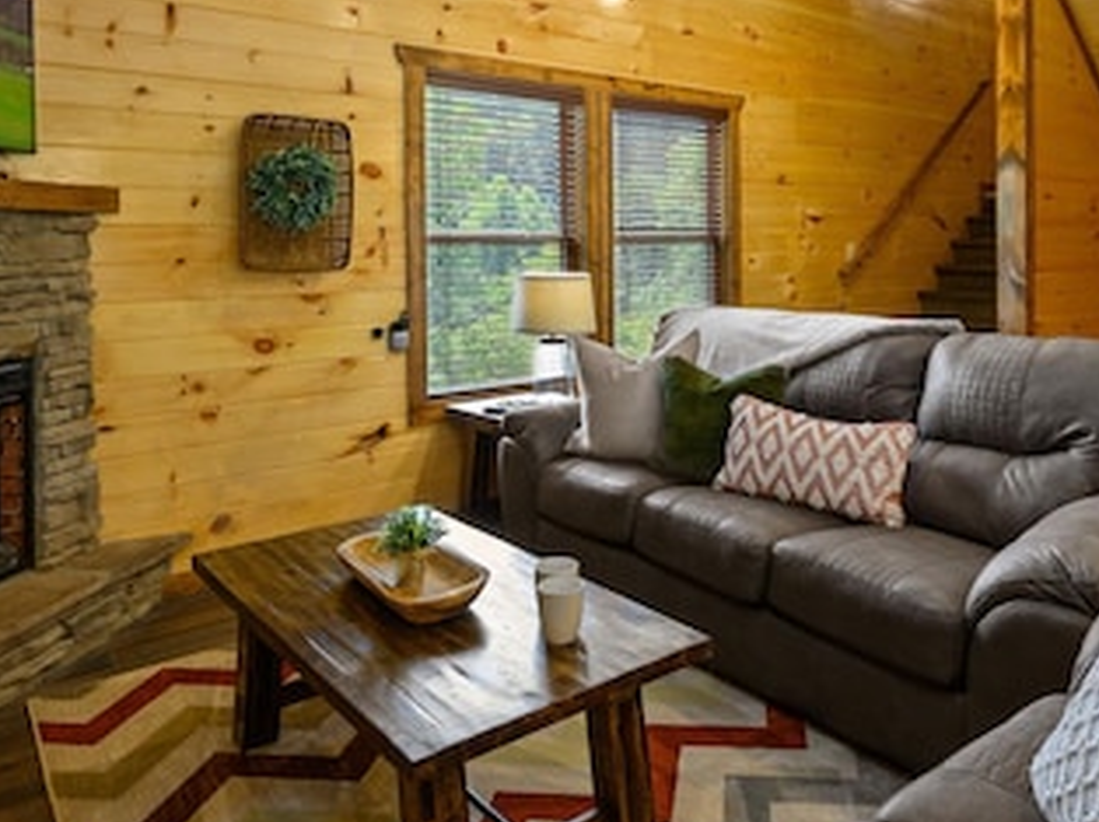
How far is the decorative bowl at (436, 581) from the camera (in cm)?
200.4
